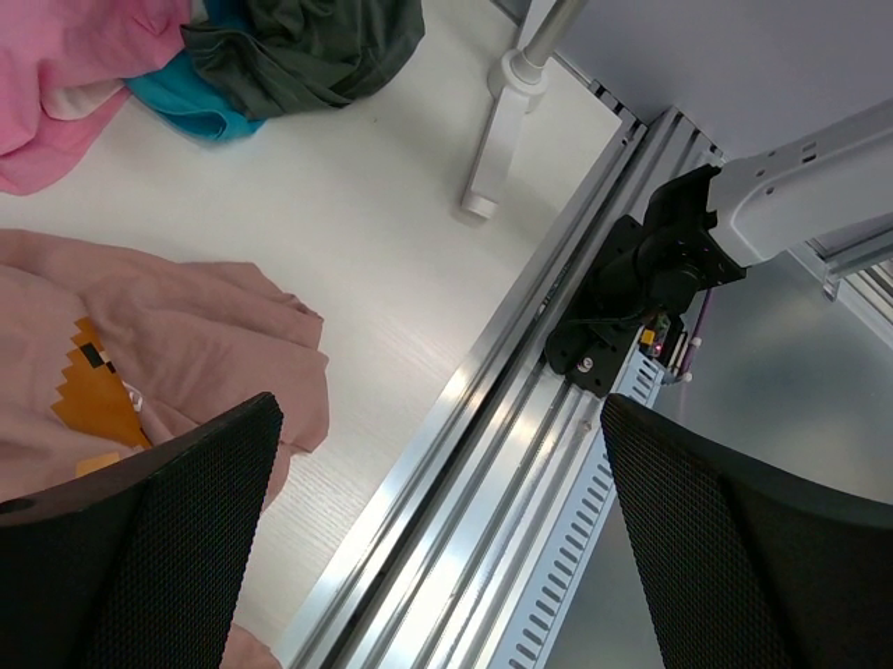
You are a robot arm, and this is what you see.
Q: For the part of the mauve cloth @ (200, 337) to be kept by the crop, which half of the frame should be trimmed off, left or right?
A: Right.
Q: If you covered the left half of this photo with your hand, would most of the brighter pink garment @ (57, 42) still be visible?
A: No.
Q: If the brighter pink garment @ (57, 42) is the target, which direction of camera turn would worsen the aim, left or right?
A: Right.
